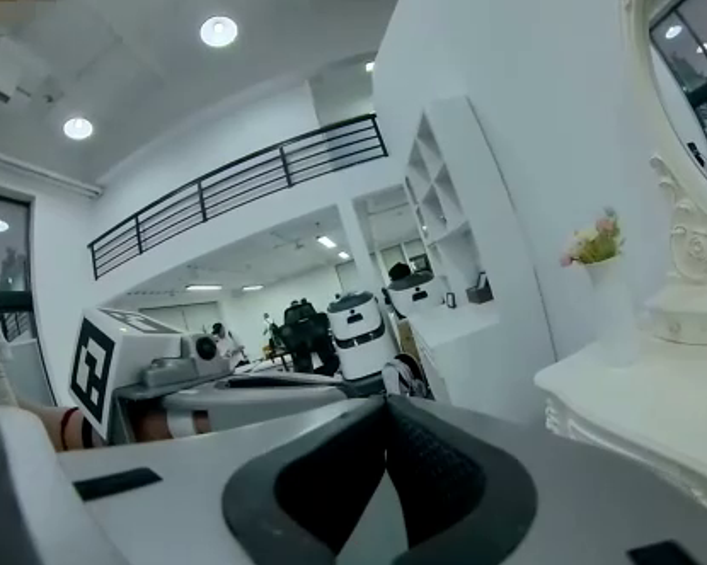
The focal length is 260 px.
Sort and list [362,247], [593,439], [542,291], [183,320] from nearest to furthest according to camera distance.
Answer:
[593,439] → [542,291] → [362,247] → [183,320]

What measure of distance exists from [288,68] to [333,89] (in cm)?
84.4

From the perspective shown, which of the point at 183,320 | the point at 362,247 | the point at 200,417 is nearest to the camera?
the point at 200,417

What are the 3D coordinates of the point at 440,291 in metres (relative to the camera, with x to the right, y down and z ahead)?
(0.889, 0.102, 2.533)

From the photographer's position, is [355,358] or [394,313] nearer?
[355,358]

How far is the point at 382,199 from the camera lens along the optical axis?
372.8 cm

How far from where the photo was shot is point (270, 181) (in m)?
3.628

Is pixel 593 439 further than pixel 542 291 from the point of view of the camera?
No

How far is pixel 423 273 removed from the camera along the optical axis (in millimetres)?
2720

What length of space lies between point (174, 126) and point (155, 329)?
5564mm

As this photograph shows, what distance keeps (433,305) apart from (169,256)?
13.248 feet

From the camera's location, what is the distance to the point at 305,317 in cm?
252.8

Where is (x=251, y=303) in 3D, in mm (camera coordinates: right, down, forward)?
(-2108, 444, 5190)

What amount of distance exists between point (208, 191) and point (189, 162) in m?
0.819

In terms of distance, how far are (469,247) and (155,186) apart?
519.4 cm

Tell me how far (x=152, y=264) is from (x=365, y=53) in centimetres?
502.4

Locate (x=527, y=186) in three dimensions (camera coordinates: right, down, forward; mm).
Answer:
(742, -415, 911)

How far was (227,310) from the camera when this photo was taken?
206.35 inches

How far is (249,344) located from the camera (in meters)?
5.088

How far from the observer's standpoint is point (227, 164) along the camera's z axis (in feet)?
12.286

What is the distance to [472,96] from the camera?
1029 mm

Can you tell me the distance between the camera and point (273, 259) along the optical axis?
4.736 meters

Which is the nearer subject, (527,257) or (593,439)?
(593,439)
